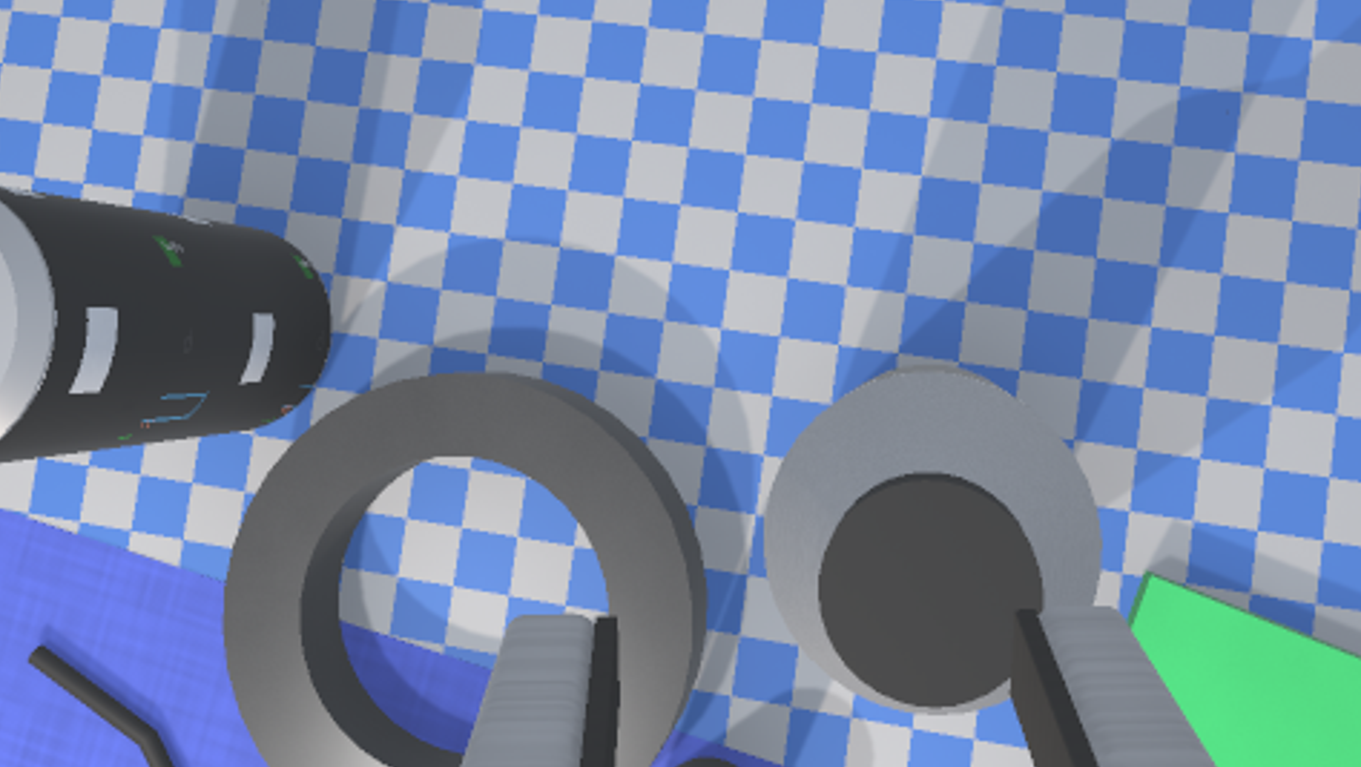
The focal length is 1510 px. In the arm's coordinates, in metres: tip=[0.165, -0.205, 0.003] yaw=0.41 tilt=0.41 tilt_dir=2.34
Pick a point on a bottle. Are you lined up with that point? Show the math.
Bottle: at (925, 538)
Where the gripper would land: (847, 567)
Offset right in the image: about 0.010 m
Offset up in the image: about 0.003 m
Image right, in the arm's axes = (cos(yaw), sin(yaw)) = (cos(0.41), sin(0.41)) = (0.917, 0.399)
Image up, in the arm's axes = (-sin(yaw), cos(yaw)) = (-0.399, 0.917)
Move = offset right * image right + offset up * image up = 0.010 * (0.917, 0.399) + 0.003 * (-0.399, 0.917) = (0.008, 0.007) m
New position = tip + move = (0.165, -0.205) + (0.008, 0.007) = (0.173, -0.198) m
Distance to move = sqrt(0.008^2 + 0.007^2) = 0.011 m
Lined up (within 0.02 m)? 0.011 < 0.02, so yes
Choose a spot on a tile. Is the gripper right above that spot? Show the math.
Tile: at (1296, 733)
Where the gripper would land: (847, 567)
Offset right in the image: about 0.091 m
Offset up in the image: about -0.060 m
Image right, in the arm's axes = (cos(yaw), sin(yaw)) = (cos(0.41), sin(0.41)) = (0.917, 0.399)
Image up, in the arm's axes = (-sin(yaw), cos(yaw)) = (-0.399, 0.917)
Move = offset right * image right + offset up * image up = 0.091 * (0.917, 0.399) + (-0.060) * (-0.399, 0.917) = (0.107, -0.019) m
New position = tip + move = (0.165, -0.205) + (0.107, -0.019) = (0.272, -0.224) m
Distance to move = sqrt(0.107^2 + (-0.019)^2) = 0.109 m
Lined up (within 0.02 m)? 0.109 >= 0.02, so no
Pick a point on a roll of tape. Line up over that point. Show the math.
Roll of tape: at (311, 541)
Where the gripper would land: (847, 567)
Offset right in the image: about -0.138 m
Offset up in the image: about -0.015 m
Image right, in the arm's axes = (cos(yaw), sin(yaw)) = (cos(0.41), sin(0.41)) = (0.917, 0.399)
Image up, in the arm's axes = (-sin(yaw), cos(yaw)) = (-0.399, 0.917)
Move = offset right * image right + offset up * image up = -0.138 * (0.917, 0.399) + (-0.015) * (-0.399, 0.917) = (-0.121, -0.069) m
New position = tip + move = (0.165, -0.205) + (-0.121, -0.069) = (0.044, -0.274) m
Distance to move = sqrt((-0.121)^2 + (-0.069)^2) = 0.139 m
Lined up to begin with (within 0.02 m)? 0.139 >= 0.02, so no
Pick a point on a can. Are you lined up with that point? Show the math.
Can: at (41, 326)
Where the gripper would land: (847, 567)
Offset right in the image: about -0.142 m
Offset up in the image: about 0.035 m
Image right, in the arm's axes = (cos(yaw), sin(yaw)) = (cos(0.41), sin(0.41)) = (0.917, 0.399)
Image up, in the arm's axes = (-sin(yaw), cos(yaw)) = (-0.399, 0.917)
Move = offset right * image right + offset up * image up = -0.142 * (0.917, 0.399) + 0.035 * (-0.399, 0.917) = (-0.144, -0.025) m
New position = tip + move = (0.165, -0.205) + (-0.144, -0.025) = (0.021, -0.230) m
Distance to move = sqrt((-0.144)^2 + (-0.025)^2) = 0.146 m
Lined up (within 0.02 m)? 0.146 >= 0.02, so no
